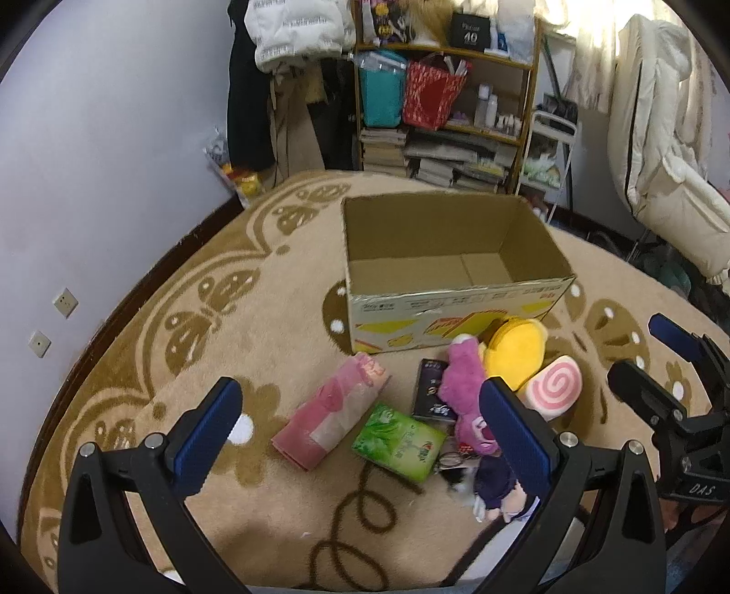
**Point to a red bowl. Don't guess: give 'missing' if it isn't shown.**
missing

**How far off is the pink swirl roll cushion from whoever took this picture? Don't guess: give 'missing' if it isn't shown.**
Approximately 23.0 cm.

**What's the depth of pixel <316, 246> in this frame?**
Approximately 43.4 cm.

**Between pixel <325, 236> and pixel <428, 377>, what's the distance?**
Approximately 28.0 cm.

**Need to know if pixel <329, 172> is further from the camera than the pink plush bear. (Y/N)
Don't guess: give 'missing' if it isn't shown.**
Y.

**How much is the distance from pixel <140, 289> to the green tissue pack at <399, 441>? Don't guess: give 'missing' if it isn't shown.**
Approximately 120.9 cm.

